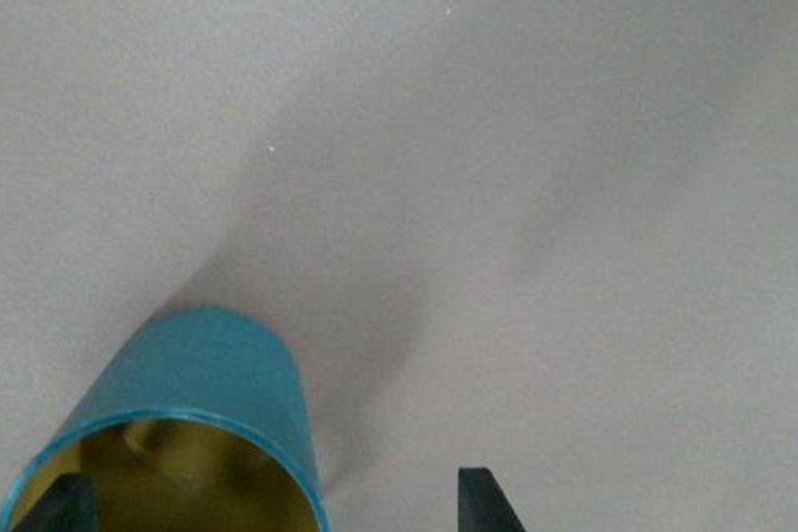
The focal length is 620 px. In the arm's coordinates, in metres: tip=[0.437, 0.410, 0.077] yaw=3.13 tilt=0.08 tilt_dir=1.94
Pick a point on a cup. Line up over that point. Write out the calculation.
Cup: pixel (191, 440)
Going straight down, the gripper lands at: (281, 369)
Gap right in the picture ≈ -0.036 m
Gap up in the picture ≈ -0.025 m
Picture right, in the arm's axes = (cos(yaw), sin(yaw)) = (cos(3.13), sin(3.13)) = (-1.000, 0.012)
Picture up, in the arm's axes = (-sin(yaw), cos(yaw)) = (-0.012, -1.000)
Move = gap right × picture right + gap up × picture up = -0.036 × (-1.000, 0.012) + (-0.025) × (-0.012, -1.000) = (0.036, 0.025) m
Target = tip + move = (0.437, 0.410) + (0.036, 0.025) = (0.473, 0.435) m
Distance to move = √(0.036² + 0.025²) = 0.044 m
Already lined up (within 0.02 m)? 0.044 ≥ 0.02, so no
